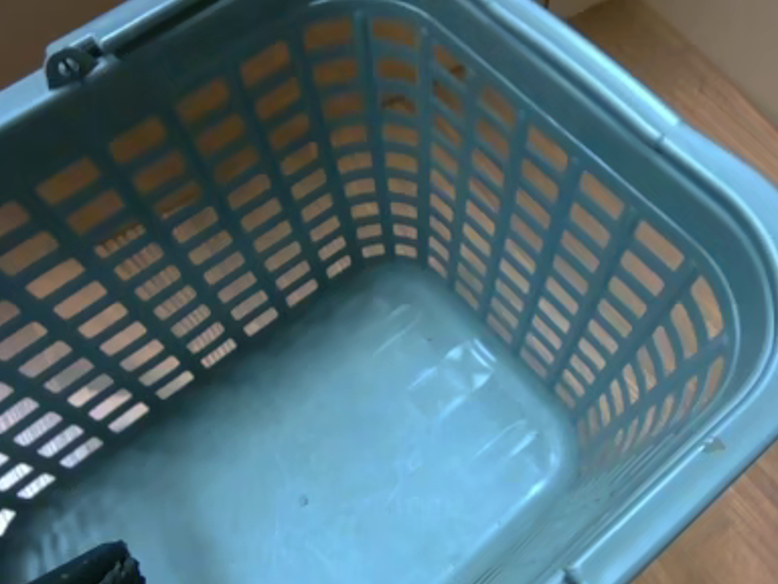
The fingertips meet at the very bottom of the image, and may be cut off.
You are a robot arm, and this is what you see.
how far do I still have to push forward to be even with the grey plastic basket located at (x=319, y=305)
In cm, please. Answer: 38.6 cm
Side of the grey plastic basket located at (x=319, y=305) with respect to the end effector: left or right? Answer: left
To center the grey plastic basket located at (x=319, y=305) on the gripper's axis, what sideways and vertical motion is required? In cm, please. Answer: left by 11.5 cm / down by 11.7 cm
